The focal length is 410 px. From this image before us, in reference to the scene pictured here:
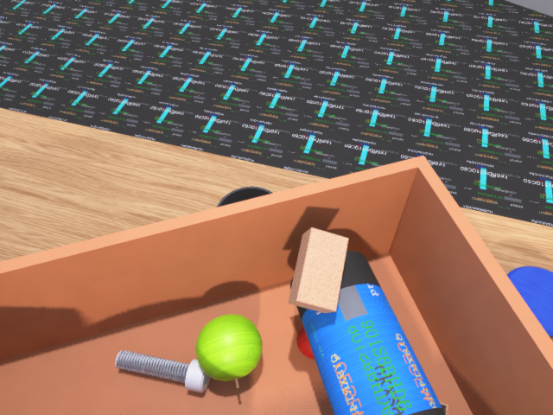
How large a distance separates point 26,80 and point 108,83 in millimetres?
452

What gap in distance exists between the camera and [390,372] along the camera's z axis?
332mm

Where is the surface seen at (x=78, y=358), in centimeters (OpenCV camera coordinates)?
(-23.1, 17.5, 47.3)

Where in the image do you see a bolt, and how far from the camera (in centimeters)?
(164,369), 43.9 centimeters

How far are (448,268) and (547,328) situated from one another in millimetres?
150

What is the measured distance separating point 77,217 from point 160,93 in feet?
5.106

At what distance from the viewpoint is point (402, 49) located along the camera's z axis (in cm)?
214.2

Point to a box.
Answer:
(319,271)

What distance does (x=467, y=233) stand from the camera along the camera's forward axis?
1.167 ft

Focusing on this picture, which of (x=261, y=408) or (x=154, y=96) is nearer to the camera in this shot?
(x=261, y=408)

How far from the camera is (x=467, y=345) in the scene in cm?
39.6

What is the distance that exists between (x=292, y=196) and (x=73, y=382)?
0.327 m

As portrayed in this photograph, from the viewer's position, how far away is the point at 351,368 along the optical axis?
0.341m

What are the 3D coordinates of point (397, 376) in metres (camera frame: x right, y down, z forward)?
(0.098, 0.137, 0.330)

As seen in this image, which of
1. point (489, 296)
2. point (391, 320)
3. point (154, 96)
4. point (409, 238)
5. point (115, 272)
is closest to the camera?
point (489, 296)

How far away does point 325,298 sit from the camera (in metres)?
0.349

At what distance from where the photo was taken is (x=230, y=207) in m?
0.384

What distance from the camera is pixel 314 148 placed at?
5.736 feet

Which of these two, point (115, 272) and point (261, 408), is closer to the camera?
point (115, 272)
